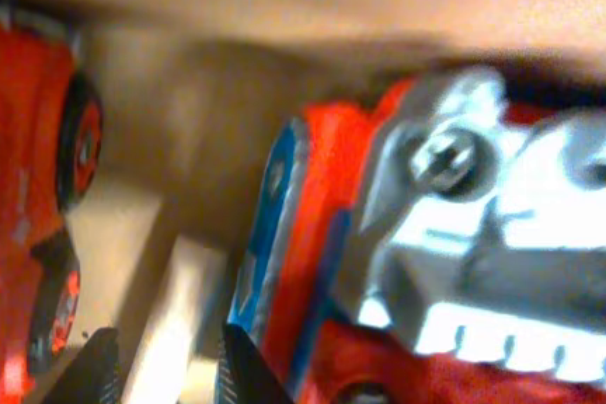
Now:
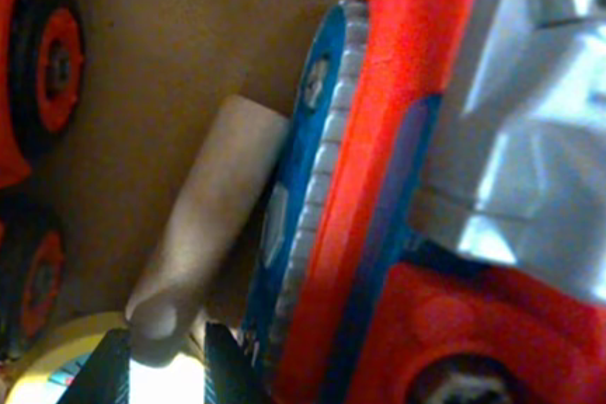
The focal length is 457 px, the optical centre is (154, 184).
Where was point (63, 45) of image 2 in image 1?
[90, 130]
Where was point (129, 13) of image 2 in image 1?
[136, 98]
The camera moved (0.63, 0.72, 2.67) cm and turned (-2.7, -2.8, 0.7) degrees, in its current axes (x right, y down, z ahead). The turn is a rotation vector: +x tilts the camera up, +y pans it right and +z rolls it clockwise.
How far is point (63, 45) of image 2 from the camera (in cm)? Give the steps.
Same point in image 1: (90, 130)
Lens distortion: small
With the camera's turn undone = (90, 130) rotated by (2.7, 2.8, -0.7) degrees = (112, 109)
Disparity in y = 109 - 45 = 64 px
Pixels from centre = 109 - 184 = -75 px
Depth = (focal length * move down - pixels from centre * move ahead) / disparity = (457 * 0.72 - (-75) * 2.67) / 64 = (329.04 - (-200.25)) / 64 = 529.29 / 64 = 8.3 cm
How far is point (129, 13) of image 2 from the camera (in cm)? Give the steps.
Same point in image 1: (136, 98)
Lens distortion: small
With the camera's turn undone = (136, 98) rotated by (2.7, 2.8, -0.7) degrees = (157, 76)
Disparity in y = 76 - 13 = 63 px
Pixels from centre = 76 - 184 = -108 px
Depth = (focal length * move down - pixels from centre * move ahead) / disparity = (457 * 0.72 - (-108) * 2.67) / 63 = (329.04 - (-288.36)) / 63 = 617.4 / 63 = 9.8 cm
